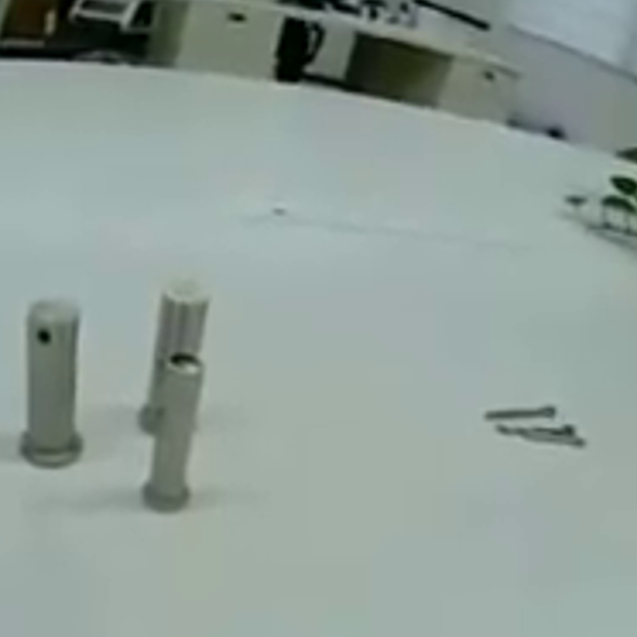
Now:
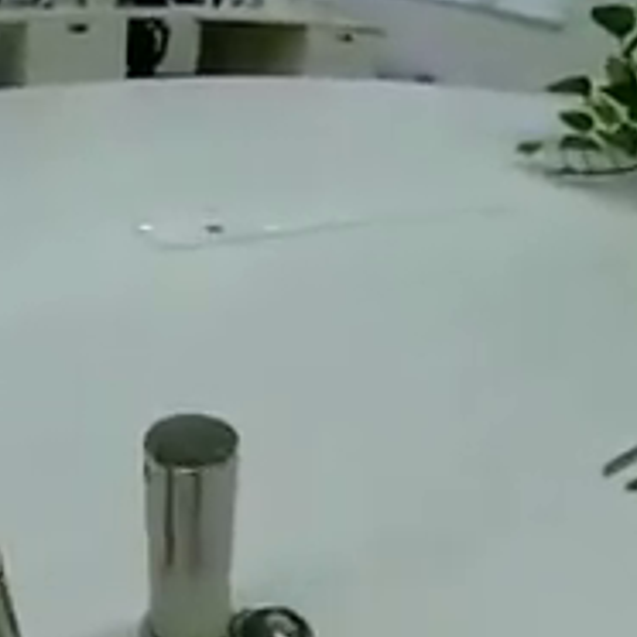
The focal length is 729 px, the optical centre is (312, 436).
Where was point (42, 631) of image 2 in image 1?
[83, 398]
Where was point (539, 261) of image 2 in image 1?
[531, 285]
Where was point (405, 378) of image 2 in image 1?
[370, 330]
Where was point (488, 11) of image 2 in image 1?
[627, 75]
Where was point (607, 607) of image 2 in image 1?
[440, 483]
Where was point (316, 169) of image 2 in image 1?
[383, 184]
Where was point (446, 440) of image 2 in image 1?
[379, 369]
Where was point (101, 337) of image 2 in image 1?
[172, 263]
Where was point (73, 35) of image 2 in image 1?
[230, 23]
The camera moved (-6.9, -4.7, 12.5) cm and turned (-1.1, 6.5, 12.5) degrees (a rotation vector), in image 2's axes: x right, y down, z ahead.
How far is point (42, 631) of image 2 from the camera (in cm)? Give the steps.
In image 1: (83, 398)
Lens distortion: too large to triangulate
Depth by eye ~ 17.7 cm
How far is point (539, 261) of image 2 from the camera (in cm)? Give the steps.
In image 1: (531, 285)
Lens distortion: too large to triangulate
Depth by eye ~ 45.9 cm
